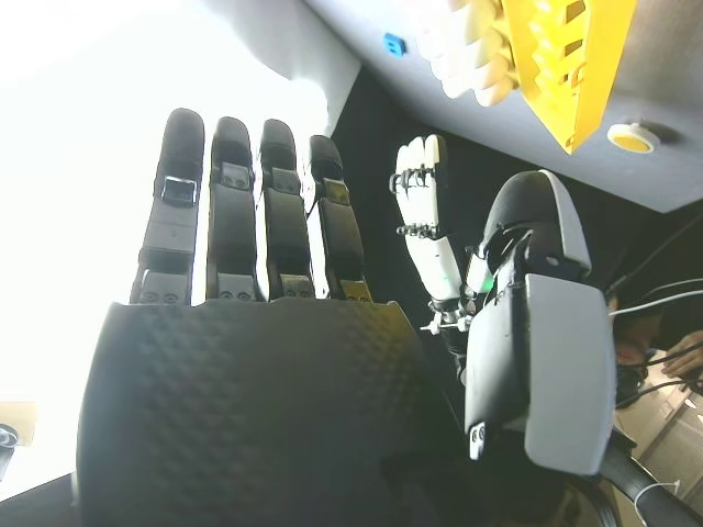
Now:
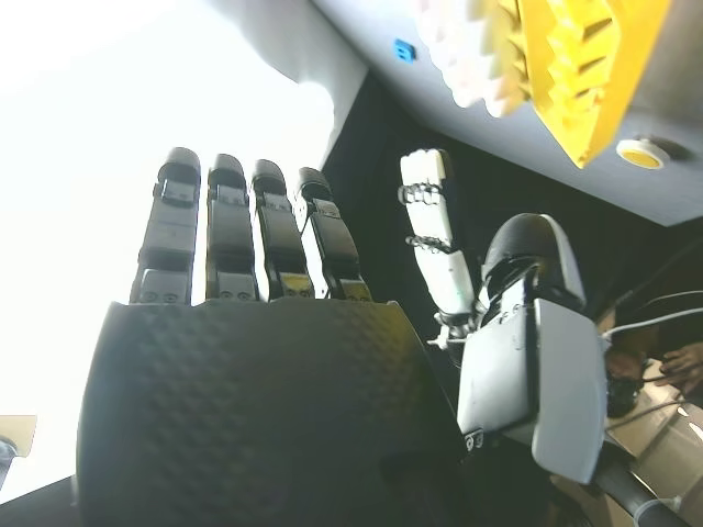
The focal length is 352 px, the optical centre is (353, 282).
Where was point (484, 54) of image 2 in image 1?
[470, 41]
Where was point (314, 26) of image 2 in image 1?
[305, 23]
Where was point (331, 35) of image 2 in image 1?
[322, 32]
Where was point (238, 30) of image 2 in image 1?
[230, 28]
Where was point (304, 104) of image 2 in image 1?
[298, 101]
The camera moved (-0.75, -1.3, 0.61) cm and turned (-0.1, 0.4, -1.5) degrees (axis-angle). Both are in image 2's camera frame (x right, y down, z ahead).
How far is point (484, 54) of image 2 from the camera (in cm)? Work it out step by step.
Same point in image 1: (470, 41)
Lens distortion: too large to triangulate
Estimated depth ≈ 30.7 cm
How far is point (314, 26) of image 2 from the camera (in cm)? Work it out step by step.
Same point in image 1: (305, 23)
Lens distortion: too large to triangulate
Estimated depth ≈ 54.0 cm
